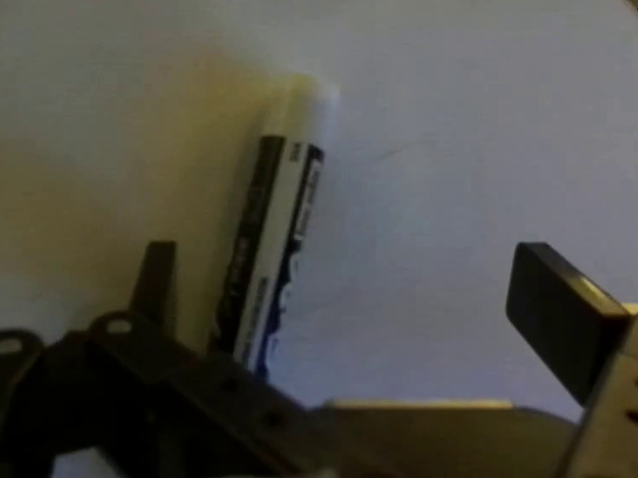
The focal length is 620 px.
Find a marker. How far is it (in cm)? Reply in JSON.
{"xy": [262, 271], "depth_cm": 16.5}
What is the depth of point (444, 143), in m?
0.19
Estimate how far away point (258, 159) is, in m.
0.17
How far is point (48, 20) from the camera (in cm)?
16.5
